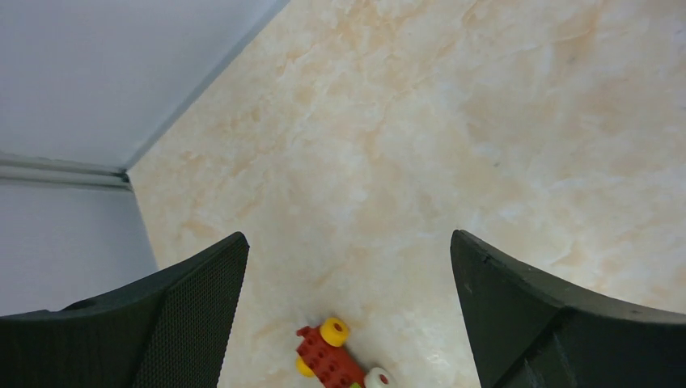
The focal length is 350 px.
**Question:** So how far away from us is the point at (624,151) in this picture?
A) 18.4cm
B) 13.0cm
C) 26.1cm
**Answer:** C)

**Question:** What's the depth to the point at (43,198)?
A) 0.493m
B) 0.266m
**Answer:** A)

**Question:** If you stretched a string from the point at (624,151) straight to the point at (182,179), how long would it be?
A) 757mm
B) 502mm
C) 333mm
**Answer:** B)

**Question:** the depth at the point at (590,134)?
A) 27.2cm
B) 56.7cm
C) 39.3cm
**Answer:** A)

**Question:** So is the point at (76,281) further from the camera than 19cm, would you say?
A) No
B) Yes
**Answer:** B)

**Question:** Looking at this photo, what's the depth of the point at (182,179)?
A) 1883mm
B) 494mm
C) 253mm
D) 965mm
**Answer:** B)

